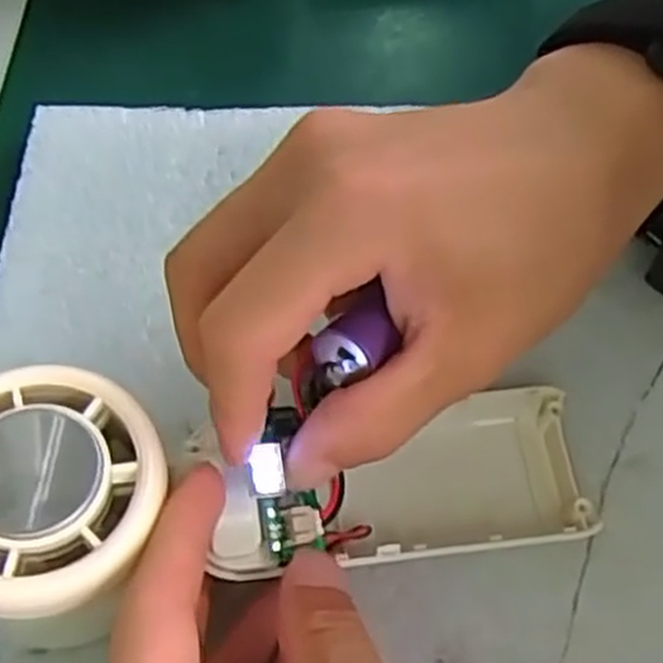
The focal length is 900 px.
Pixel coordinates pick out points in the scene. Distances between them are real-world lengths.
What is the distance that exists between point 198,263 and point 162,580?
72 mm

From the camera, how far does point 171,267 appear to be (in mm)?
220

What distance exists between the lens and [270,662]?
22.4cm

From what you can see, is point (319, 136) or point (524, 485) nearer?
point (319, 136)

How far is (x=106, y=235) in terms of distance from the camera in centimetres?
29.8

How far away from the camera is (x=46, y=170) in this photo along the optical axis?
0.310m

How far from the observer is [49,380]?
214mm

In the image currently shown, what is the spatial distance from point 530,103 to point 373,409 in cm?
8.7

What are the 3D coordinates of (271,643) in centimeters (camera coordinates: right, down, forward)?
(-1.5, 7.7, 22.6)

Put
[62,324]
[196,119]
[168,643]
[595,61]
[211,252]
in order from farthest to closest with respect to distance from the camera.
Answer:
[196,119], [62,324], [595,61], [211,252], [168,643]

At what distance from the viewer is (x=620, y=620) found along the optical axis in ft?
0.780

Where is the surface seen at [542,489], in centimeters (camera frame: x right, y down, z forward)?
(5.8, 4.3, 24.8)

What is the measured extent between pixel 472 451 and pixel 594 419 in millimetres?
40

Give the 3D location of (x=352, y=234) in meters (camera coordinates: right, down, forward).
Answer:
(0.004, -0.020, 0.186)

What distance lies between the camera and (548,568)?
0.794 feet

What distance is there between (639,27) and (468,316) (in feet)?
0.312

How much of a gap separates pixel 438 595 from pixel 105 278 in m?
0.142

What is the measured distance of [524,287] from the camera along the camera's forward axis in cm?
20.1

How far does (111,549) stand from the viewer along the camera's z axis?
7.75 inches

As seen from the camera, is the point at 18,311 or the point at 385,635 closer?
the point at 385,635

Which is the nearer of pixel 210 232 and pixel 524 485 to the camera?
pixel 210 232

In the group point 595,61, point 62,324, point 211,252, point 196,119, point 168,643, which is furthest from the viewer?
point 196,119

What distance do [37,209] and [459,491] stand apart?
0.168m
